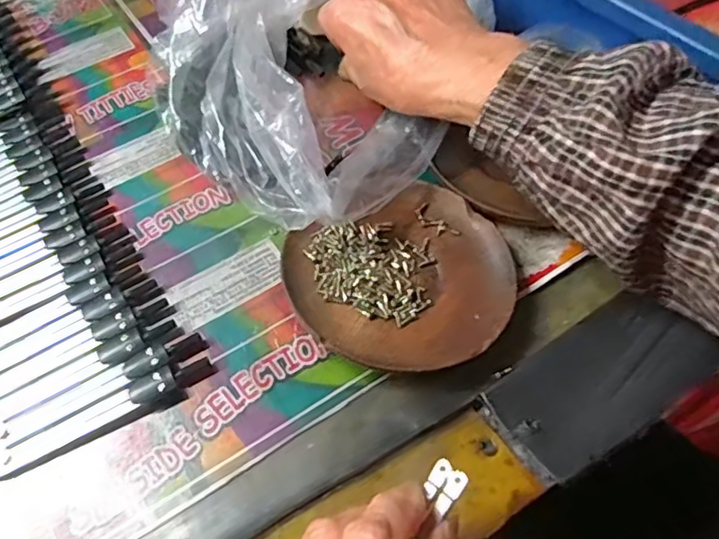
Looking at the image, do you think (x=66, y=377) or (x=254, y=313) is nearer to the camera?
(x=66, y=377)

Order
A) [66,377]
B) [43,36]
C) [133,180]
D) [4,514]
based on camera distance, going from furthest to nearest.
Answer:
[43,36]
[133,180]
[66,377]
[4,514]

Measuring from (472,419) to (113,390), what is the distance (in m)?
0.171

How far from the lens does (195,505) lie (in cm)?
24.7

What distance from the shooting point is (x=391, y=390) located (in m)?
0.284

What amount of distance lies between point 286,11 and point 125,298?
0.705 feet

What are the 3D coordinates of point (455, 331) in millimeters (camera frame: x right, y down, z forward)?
(44, 30, 294)

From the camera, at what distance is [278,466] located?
0.263 metres

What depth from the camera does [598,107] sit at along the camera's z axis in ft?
0.849

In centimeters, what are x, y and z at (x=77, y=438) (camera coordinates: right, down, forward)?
(-13.2, 7.9, 25.3)

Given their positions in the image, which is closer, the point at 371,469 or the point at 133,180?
the point at 371,469

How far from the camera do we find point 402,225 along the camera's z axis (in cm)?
33.1

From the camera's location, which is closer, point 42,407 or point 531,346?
point 42,407

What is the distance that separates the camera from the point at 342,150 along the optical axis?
14.53 inches

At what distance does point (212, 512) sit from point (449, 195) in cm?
20.4

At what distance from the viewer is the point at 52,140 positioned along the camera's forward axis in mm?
344

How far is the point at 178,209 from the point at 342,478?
177 millimetres

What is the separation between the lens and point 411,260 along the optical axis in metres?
0.320

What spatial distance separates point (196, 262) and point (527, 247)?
0.601ft

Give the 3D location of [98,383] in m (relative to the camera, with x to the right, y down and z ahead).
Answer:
(-0.128, 0.056, 0.266)

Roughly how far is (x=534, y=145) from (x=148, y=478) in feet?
0.755

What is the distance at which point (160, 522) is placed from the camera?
24.2cm

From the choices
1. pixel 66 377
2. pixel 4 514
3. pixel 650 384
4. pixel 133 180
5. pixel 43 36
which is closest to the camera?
pixel 4 514
